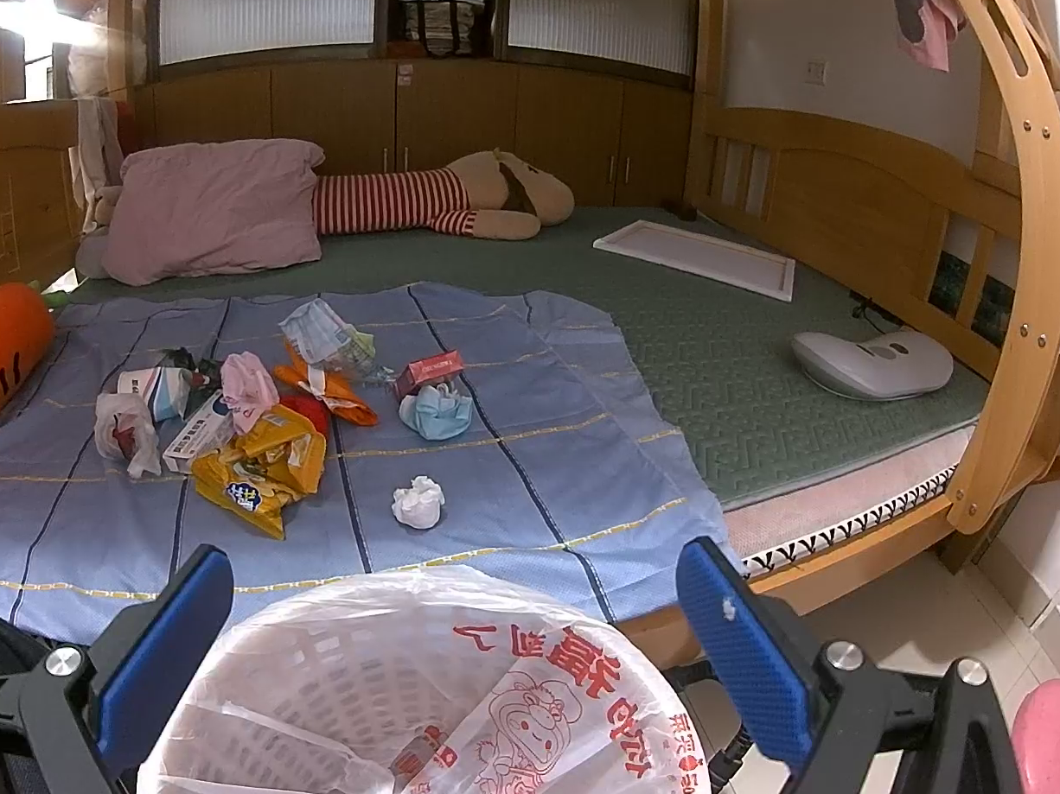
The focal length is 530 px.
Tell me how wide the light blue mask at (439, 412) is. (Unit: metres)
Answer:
0.055 m
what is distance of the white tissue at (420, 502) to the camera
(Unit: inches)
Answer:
17.3 in
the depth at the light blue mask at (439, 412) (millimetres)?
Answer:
541 mm
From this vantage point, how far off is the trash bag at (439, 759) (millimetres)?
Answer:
358 mm
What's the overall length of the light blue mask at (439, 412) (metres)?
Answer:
0.081 m
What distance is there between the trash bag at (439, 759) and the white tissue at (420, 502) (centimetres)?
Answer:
22.2 cm
